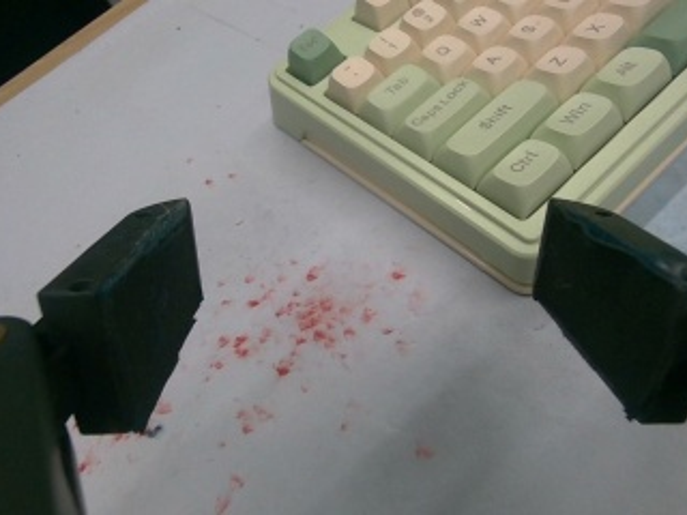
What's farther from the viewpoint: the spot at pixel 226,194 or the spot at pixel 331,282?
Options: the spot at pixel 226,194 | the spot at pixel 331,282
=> the spot at pixel 226,194
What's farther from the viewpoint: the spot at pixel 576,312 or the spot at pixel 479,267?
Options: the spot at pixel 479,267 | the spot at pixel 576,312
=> the spot at pixel 479,267
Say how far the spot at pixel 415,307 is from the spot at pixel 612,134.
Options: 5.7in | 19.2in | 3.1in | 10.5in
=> 3.1in
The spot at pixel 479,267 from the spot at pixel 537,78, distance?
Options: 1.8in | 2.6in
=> 2.6in
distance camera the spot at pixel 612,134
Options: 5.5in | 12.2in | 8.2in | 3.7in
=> 5.5in
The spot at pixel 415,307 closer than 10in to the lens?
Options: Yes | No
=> Yes
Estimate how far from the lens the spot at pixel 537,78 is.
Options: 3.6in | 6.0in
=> 6.0in
